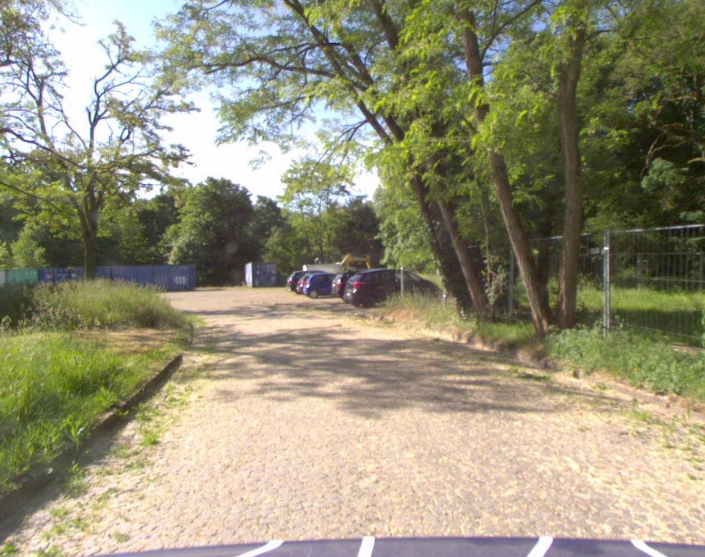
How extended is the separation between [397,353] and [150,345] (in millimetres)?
6316

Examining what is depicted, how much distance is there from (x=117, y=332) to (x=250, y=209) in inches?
2034

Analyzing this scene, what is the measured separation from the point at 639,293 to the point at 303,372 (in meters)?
16.1

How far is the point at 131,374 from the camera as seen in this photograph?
8.40 m

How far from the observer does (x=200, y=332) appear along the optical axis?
16.7 m

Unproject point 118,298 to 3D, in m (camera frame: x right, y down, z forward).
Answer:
(-7.34, 0.64, 16.81)

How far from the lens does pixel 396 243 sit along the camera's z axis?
55155 mm

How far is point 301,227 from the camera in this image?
69914 millimetres

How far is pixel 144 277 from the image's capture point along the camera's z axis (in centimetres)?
5013

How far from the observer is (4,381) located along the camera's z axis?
221 inches

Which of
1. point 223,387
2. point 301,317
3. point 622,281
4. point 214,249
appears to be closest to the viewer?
point 223,387

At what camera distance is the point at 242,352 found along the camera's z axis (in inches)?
465

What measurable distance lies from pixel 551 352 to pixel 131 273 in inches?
1887

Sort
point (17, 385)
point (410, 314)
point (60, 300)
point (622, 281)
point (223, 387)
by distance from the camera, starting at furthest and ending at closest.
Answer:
point (622, 281)
point (60, 300)
point (410, 314)
point (223, 387)
point (17, 385)

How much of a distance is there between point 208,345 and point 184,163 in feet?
56.2

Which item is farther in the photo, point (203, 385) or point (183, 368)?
point (183, 368)

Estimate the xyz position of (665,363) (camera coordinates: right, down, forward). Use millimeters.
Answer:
(4123, 1123, 6764)

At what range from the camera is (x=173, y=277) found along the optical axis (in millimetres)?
50770

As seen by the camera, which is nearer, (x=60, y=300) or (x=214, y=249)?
(x=60, y=300)

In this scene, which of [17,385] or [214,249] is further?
[214,249]

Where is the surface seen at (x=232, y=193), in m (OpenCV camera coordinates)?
(-15.05, -10.69, 66.56)

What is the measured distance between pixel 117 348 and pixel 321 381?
5904mm

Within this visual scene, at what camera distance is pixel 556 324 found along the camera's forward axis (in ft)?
29.3
